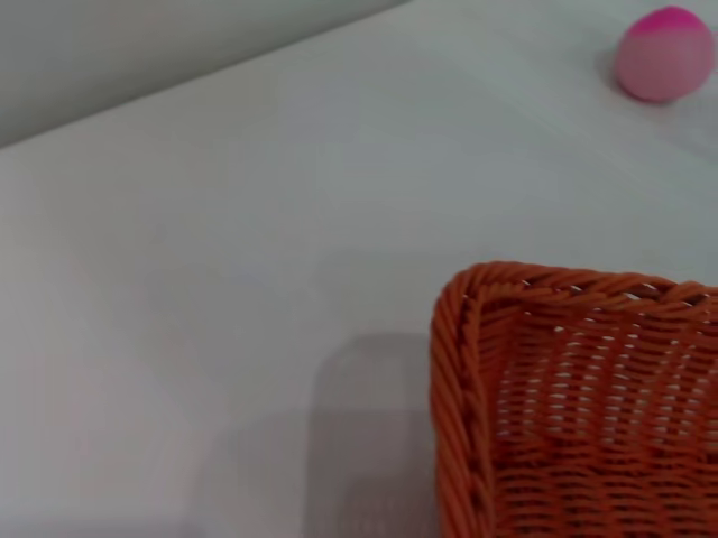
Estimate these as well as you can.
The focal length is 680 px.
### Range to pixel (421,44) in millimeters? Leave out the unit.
468

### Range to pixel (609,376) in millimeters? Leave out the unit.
278

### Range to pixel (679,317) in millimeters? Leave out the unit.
262

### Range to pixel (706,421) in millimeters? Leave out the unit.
288

